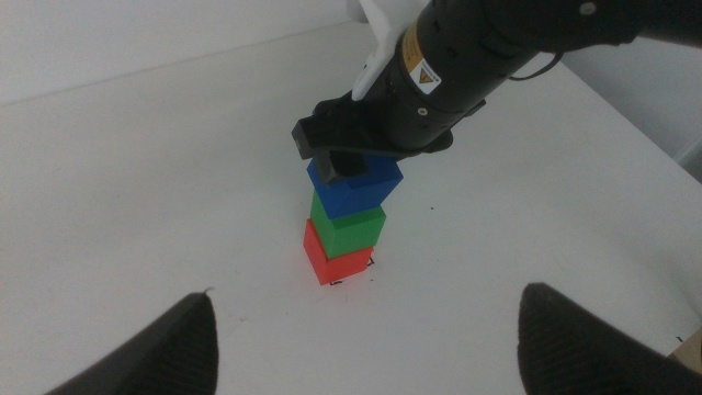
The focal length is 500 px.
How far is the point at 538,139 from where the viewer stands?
2.119 feet

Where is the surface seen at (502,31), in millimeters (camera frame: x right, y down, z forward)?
(59, -68, 201)

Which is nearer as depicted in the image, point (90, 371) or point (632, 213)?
point (90, 371)

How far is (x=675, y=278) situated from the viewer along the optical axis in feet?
1.808

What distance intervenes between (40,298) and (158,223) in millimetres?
121

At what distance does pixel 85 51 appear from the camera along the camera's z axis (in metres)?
0.566

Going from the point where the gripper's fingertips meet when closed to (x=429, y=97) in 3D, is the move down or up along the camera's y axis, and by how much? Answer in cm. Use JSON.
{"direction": "up", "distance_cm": 8.1}

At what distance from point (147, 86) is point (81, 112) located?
0.081m

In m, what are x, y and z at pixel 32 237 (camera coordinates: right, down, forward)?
(-0.311, 0.036, 0.479)

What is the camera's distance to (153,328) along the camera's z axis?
0.097 m

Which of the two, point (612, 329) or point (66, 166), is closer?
point (612, 329)

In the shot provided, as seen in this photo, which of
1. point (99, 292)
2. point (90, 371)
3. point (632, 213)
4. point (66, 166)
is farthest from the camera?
point (632, 213)

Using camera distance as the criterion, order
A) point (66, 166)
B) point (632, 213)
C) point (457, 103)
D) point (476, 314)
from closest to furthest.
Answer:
1. point (457, 103)
2. point (476, 314)
3. point (66, 166)
4. point (632, 213)

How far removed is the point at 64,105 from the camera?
57.8 centimetres

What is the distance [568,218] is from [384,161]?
30.7 centimetres

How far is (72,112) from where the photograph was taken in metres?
0.574

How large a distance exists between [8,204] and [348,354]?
0.369 meters

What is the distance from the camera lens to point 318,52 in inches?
27.20

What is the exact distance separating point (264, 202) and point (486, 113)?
0.322 metres

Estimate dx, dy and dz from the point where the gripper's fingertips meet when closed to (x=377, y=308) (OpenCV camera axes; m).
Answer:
(0.017, 0.077, 0.364)

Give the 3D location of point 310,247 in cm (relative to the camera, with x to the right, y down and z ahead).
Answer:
(-4.4, 4.6, 47.8)

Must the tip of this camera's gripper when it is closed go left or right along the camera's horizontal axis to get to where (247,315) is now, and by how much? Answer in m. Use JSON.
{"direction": "left", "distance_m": 0.105}

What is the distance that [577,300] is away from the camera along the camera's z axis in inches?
20.43

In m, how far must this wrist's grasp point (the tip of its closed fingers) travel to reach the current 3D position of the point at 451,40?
0.150

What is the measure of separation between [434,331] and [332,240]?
14.3cm

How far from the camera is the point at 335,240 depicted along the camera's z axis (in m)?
0.424

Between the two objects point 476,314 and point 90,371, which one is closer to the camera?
point 90,371
